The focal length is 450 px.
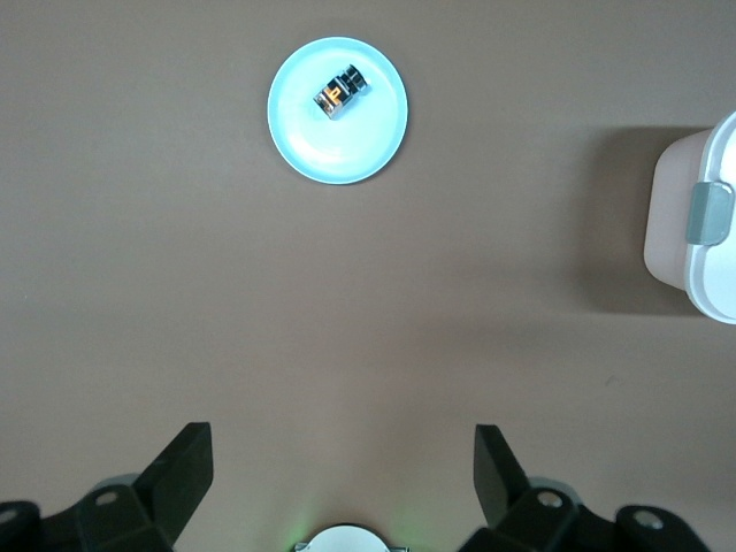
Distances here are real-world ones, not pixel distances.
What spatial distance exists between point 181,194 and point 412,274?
348mm

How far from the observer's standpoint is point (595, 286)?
0.635 metres

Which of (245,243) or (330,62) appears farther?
(245,243)

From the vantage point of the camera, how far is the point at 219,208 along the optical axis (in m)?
0.633

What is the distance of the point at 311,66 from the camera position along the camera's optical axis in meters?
0.589

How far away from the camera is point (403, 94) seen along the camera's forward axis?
1.914 ft

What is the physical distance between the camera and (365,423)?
0.685 metres

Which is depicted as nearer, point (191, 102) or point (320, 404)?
point (191, 102)

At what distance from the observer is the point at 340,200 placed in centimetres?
62.6

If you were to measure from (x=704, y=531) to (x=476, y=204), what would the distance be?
63.2 cm

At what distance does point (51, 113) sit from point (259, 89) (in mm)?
296

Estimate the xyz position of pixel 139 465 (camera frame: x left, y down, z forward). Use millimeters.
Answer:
(374, 297, 713)

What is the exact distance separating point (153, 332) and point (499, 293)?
0.518 metres

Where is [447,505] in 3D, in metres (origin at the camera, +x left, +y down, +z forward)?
(-0.121, 0.357, 0.705)

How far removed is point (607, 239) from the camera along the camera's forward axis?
0.622 meters

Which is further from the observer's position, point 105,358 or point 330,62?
point 105,358

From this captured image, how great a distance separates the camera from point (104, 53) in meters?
0.600

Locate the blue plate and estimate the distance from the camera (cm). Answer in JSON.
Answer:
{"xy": [369, 143], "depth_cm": 60.5}

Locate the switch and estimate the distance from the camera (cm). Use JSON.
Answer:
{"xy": [340, 94], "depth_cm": 56.4}
